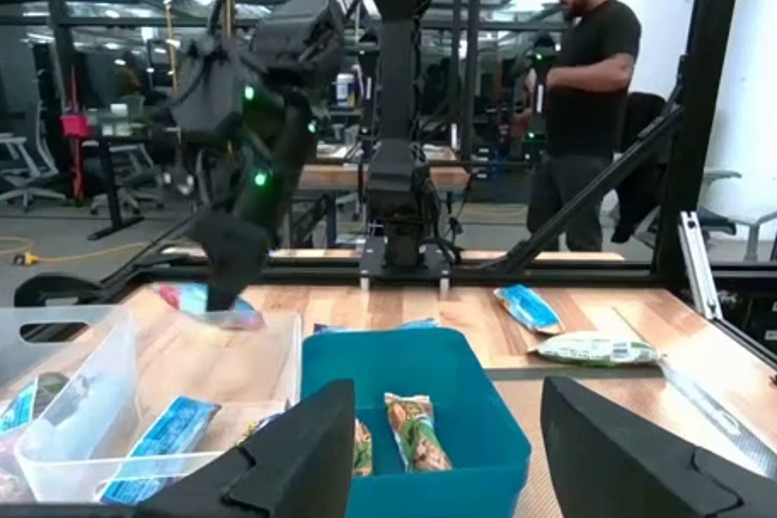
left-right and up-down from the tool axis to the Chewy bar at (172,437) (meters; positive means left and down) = [0.17, 0.15]
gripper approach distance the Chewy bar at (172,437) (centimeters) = 22
